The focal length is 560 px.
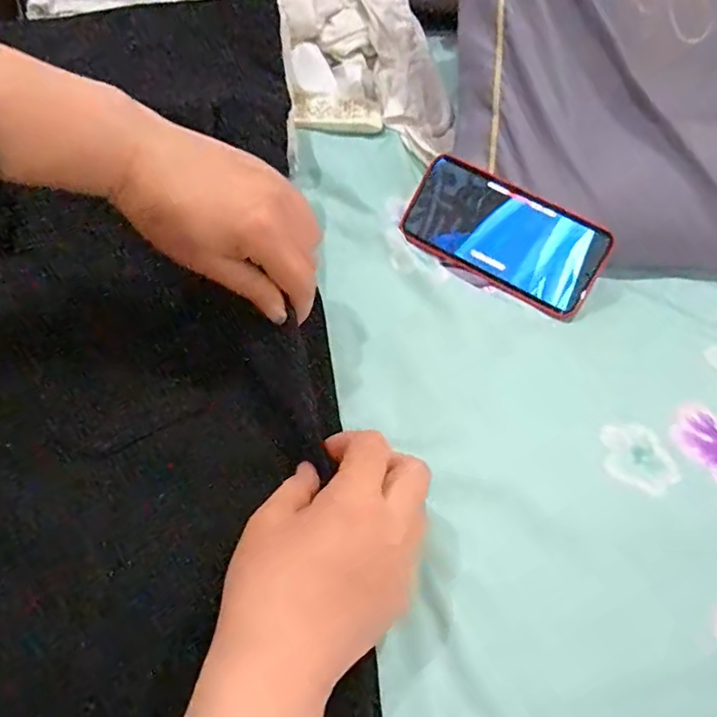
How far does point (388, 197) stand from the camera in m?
0.491

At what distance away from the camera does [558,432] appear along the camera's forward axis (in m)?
0.378

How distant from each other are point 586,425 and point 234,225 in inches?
10.40

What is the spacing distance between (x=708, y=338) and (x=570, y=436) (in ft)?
0.562

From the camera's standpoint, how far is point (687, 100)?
1.648ft

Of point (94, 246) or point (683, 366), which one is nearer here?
point (94, 246)

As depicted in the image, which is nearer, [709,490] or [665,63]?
[709,490]

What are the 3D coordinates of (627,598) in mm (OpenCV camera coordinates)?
(156, 139, 326)

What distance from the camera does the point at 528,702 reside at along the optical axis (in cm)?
28.7

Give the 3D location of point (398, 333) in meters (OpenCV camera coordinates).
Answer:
(0.029, -0.018, 0.412)

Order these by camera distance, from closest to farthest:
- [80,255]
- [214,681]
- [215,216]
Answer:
1. [214,681]
2. [215,216]
3. [80,255]

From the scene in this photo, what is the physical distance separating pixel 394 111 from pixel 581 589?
442mm

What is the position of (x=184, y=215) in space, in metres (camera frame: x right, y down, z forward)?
(-0.091, -0.074, 0.293)

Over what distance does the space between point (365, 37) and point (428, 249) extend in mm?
262

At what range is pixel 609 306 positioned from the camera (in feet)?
1.499

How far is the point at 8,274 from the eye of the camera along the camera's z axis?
0.319 meters

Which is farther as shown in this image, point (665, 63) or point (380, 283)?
point (665, 63)

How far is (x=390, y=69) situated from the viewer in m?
0.566

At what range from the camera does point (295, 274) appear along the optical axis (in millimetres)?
331

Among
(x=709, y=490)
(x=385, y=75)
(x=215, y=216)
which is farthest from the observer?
(x=385, y=75)

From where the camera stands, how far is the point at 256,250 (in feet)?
1.030

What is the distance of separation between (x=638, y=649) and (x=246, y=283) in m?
0.299

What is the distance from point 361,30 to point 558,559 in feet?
1.721
